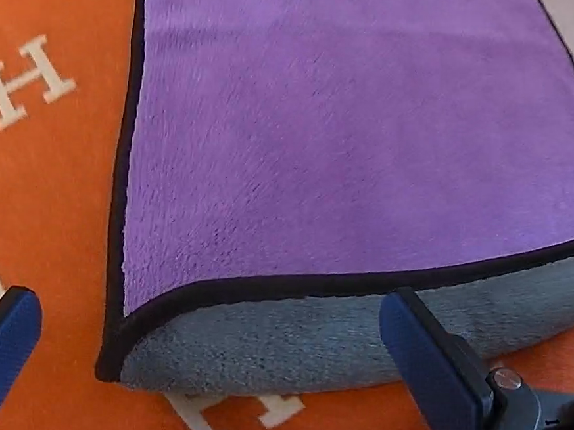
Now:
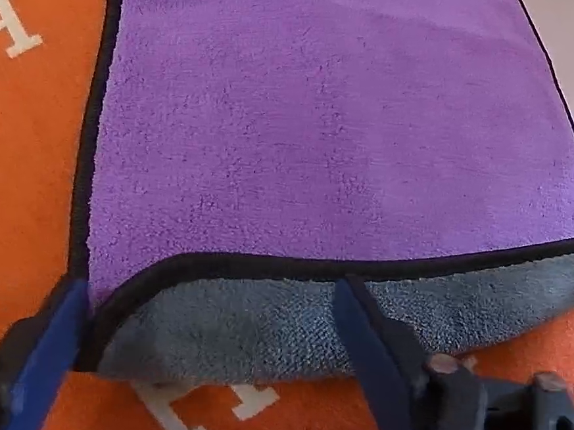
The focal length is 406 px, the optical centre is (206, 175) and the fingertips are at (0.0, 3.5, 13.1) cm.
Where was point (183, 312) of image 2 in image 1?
[206, 333]
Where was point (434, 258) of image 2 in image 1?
[453, 266]
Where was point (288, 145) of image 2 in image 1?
[303, 169]
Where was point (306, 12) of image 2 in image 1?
[316, 38]
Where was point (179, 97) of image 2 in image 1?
[202, 131]
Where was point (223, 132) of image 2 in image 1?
[242, 161]
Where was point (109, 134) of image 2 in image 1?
[139, 168]
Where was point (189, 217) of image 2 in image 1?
[213, 241]
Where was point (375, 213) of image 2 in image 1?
[390, 227]
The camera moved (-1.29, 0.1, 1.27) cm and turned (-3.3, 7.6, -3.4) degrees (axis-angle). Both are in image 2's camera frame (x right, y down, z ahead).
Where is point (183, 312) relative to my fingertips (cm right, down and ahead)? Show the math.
Same point in image 1: (206, 333)
Lens distortion: small
Without the rotation = (206, 333) rotated by (3.3, -7.6, 3.4) degrees = (144, 306)
Shift in x = 144 − 183 = -39 px
Pixels from centre = 144 − 206 = -62 px
Depth = (focal length × move right − pixels from centre × move ahead) / shift = (406 × (-1.29) − (-62) × 1.27) / (-39) = (-523.74 − (-78.74)) / (-39) = -445 / (-39) = 11.4 cm
Right of the camera ≈ -0.7 cm
Down from the camera ≈ 4.0 cm
Offset = (right, down, depth) − fingertips = (-0.7, 4.0, 11.4) − (0.0, 3.5, 13.1) = (-0.7, 0.5, -1.7) cm
Between the fingers? yes
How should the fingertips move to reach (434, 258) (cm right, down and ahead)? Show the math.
Same point in image 1: (453, 266)
Lens distortion: significant, but it mostly cancels in the depth
Without the rotation = (453, 266) rotated by (3.3, -7.6, 3.4) degrees = (378, 248)
Shift in x = 378 − 434 = -56 px
Pixels from centre = 378 − 206 = 172 px
Depth = (focal length × move right − pixels from centre × move ahead) / shift = (406 × (-1.29) − 172 × 1.27) / (-56) = (-523.74 − 218.44) / (-56) = -742.18 / (-56) = 13.3 cm
Right of the camera ≈ 8.6 cm
Down from the camera ≈ 3.1 cm
Offset = (right, down, depth) − fingertips = (8.6, 3.1, 13.3) − (0.0, 3.5, 13.1) = (8.6, -0.4, 0.2) cm
Between the fingers? no
